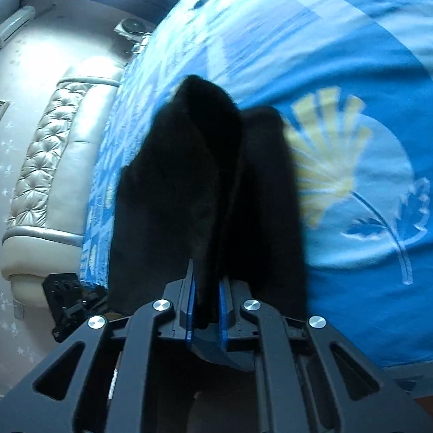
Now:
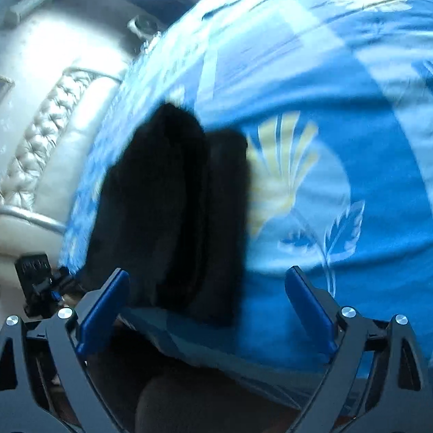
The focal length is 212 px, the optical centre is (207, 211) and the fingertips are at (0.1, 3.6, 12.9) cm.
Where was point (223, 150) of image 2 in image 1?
[260, 131]
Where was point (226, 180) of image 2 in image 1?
[269, 165]
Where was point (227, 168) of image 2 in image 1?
[268, 152]
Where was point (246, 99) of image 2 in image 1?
[271, 77]
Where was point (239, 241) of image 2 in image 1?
[296, 235]
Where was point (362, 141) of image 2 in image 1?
[410, 113]
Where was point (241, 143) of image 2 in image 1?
[278, 123]
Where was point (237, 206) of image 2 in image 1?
[288, 195]
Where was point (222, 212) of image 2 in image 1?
[271, 203]
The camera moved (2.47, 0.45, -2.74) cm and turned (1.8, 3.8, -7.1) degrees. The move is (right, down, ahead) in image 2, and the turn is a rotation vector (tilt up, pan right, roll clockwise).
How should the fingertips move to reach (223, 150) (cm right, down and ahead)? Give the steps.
Match in image 1: (260, 131)
Lens distortion: too large to triangulate
Depth ≈ 19.0 cm
Right of the camera ≈ 1.5 cm
Down from the camera ≈ -5.7 cm
Offset = (right, down, depth) − fingertips = (1.5, -5.7, 19.0) − (0.1, 3.6, 12.9) = (1.4, -9.3, 6.1) cm
Between the fingers? no
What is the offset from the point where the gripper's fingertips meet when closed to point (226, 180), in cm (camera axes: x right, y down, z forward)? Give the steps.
Match in image 1: (269, 165)
Lens distortion: too large to triangulate
Depth ≈ 18.2 cm
Right of the camera = (x − centre x) × depth ÷ focal length = (226 − 207) × 18.2 ÷ 212 = 1.6 cm
Down from the camera = (y − centre y) × depth ÷ focal length = (180 − 211) × 18.2 ÷ 212 = -2.7 cm
Offset = (right, down, depth) − fingertips = (1.6, -2.7, 18.2) − (0.1, 3.6, 12.9) = (1.5, -6.3, 5.3) cm
Between the fingers? no
